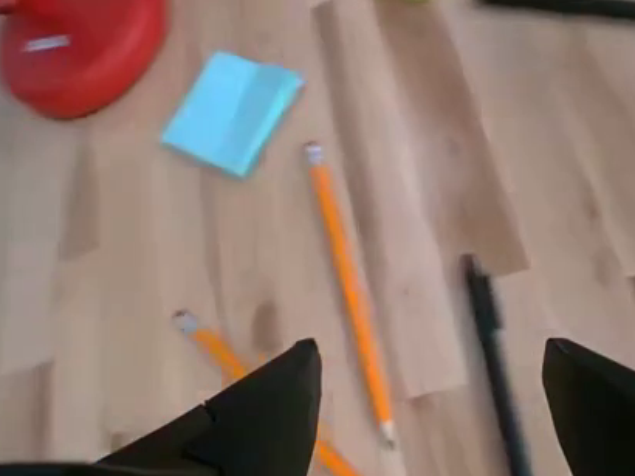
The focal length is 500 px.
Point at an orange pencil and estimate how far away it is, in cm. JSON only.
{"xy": [315, 154], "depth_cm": 31.6}
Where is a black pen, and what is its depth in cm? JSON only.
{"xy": [477, 281], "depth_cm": 26.6}
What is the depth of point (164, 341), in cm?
30.8
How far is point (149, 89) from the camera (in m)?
0.374
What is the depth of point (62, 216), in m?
0.360
